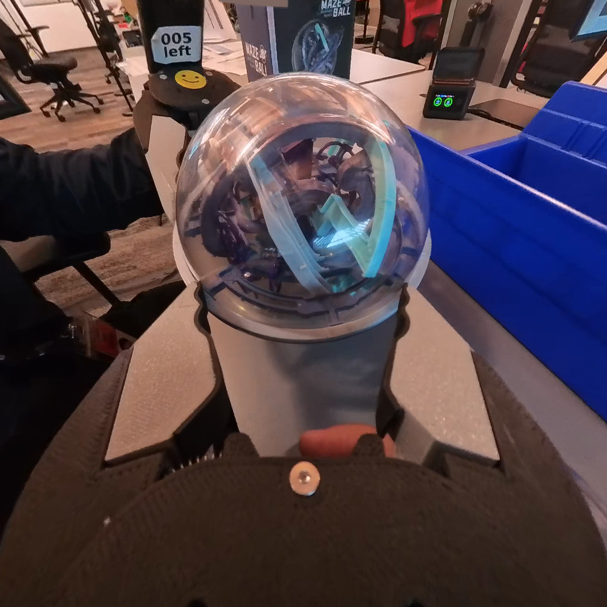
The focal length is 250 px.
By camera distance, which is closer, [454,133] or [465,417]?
[465,417]

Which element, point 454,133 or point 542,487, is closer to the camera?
point 542,487

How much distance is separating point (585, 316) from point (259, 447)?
21.3 centimetres

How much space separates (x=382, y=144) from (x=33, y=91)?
20.185ft

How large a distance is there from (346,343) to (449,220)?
0.447 ft

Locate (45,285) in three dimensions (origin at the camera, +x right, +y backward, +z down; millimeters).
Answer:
(-1367, -1349, -93)

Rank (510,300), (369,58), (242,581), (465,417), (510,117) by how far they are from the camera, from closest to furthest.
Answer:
1. (242,581)
2. (465,417)
3. (510,300)
4. (510,117)
5. (369,58)

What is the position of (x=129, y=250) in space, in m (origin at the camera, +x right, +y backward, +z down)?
(-1.024, -1.498, -0.313)

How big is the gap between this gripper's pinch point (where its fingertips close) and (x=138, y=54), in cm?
159.1

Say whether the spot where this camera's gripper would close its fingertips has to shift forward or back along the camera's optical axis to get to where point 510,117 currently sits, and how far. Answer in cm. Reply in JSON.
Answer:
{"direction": "forward", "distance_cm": 32.1}

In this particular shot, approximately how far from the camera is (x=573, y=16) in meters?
1.431

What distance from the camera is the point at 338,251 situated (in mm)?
115

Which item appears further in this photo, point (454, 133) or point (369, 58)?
point (369, 58)

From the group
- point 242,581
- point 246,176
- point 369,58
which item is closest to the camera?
point 242,581

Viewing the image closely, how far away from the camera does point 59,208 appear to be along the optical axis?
329 mm

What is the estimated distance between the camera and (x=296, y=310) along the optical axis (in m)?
0.124

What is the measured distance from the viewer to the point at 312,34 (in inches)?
18.01

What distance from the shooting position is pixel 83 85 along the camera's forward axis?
3971 mm

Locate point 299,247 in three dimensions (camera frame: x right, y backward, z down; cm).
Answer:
(-0.2, -10.8, -2.4)

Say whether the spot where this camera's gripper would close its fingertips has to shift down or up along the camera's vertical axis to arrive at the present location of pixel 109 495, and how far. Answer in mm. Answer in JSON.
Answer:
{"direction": "down", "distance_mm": 52}

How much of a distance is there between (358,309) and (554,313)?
14.1cm

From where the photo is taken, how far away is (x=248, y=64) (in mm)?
552

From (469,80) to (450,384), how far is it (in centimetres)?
62.0

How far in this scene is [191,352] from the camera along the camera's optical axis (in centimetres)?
8.5

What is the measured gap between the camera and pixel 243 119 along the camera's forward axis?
116 mm

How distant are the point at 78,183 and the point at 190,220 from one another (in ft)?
1.047

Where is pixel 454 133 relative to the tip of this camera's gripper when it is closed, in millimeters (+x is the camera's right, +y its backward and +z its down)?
(264, -291, -282)
